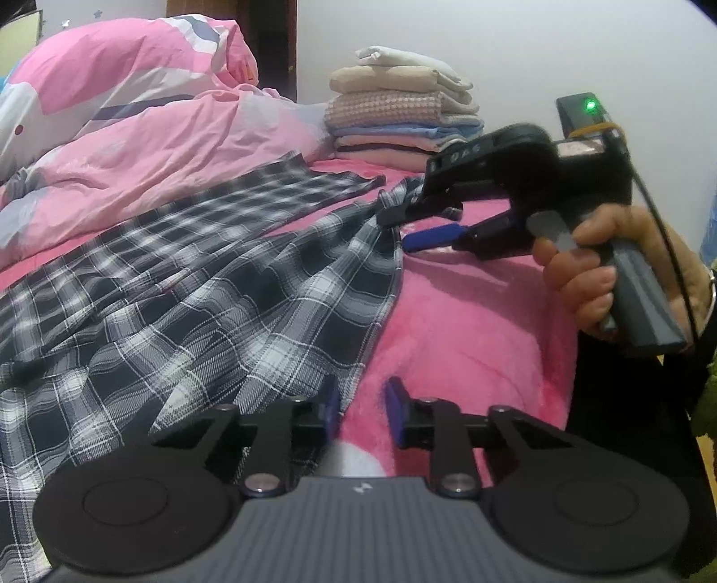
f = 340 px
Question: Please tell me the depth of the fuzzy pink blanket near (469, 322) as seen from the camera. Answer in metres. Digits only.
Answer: 0.213

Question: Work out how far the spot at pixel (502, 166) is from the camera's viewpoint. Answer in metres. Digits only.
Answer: 0.182

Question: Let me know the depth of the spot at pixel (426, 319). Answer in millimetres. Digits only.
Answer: 214

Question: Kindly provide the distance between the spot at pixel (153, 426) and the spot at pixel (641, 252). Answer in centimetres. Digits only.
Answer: 30.6

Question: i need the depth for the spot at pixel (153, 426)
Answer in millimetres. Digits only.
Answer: 137

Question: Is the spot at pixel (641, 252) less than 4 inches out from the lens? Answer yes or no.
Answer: no

